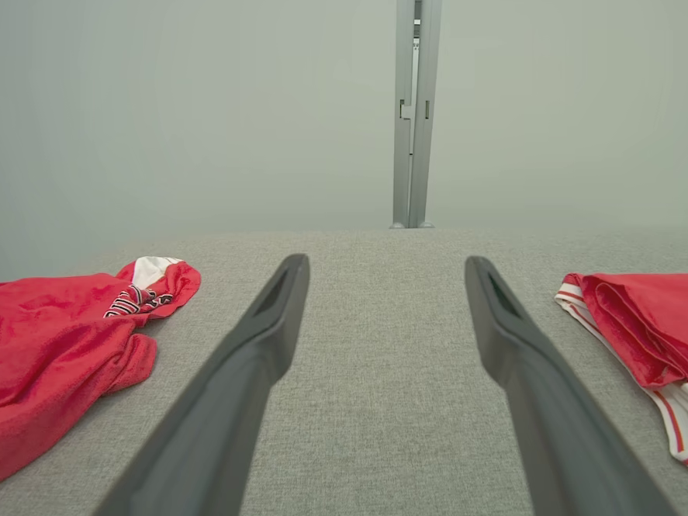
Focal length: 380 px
point (x=454, y=236) depth estimate	19.2 in
point (x=361, y=355) distance to camera	11.7 in
camera-nearest of point (x=79, y=389) and point (x=537, y=97)	Point (x=79, y=389)
depth to point (x=461, y=242)	18.4 in
point (x=668, y=192) depth estimate	31.9 in
sensor-to-point (x=394, y=391) distance	10.5 in
